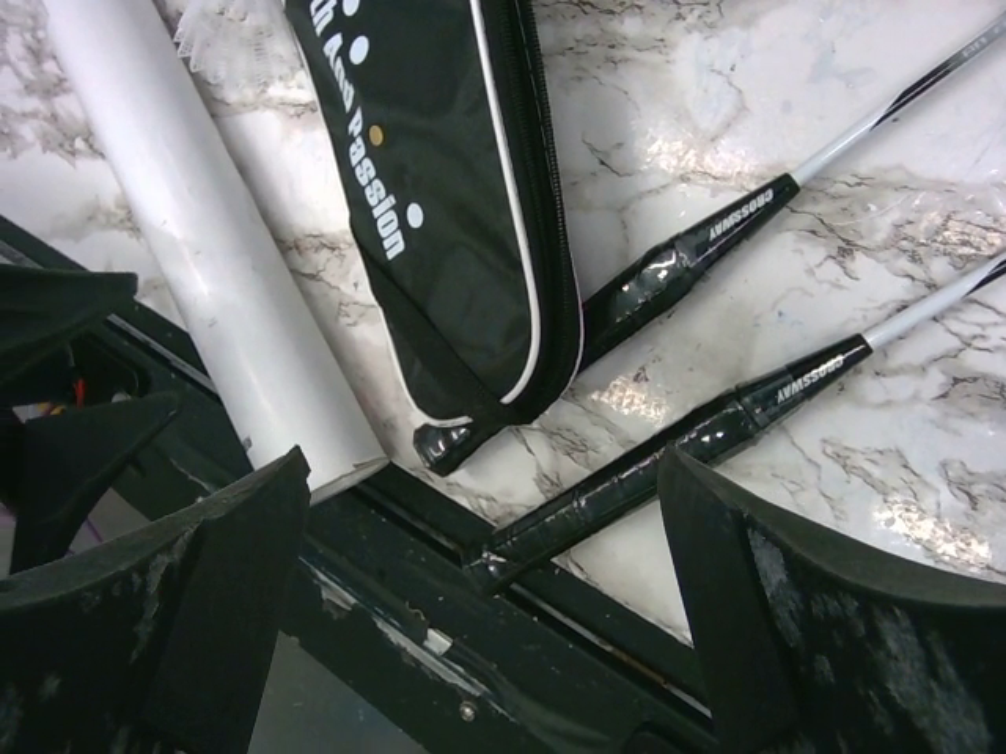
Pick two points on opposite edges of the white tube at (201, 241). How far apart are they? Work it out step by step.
True span ≈ 6.0 cm
Endpoints: (159, 263), (259, 212)
Span in pixels = sqrt((259 - 159)^2 + (263 - 212)^2) = 112 px
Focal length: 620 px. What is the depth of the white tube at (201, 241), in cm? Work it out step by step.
Depth = focal length * true span / span in pixels = 620 * 6.0 / 112 = 33.2 cm
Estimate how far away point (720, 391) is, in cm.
26.6
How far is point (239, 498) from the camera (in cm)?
11.0
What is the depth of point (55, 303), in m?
0.26
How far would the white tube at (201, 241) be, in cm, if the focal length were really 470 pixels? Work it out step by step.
Depth = focal length * true span / span in pixels = 470 * 6.0 / 112 = 25.2 cm
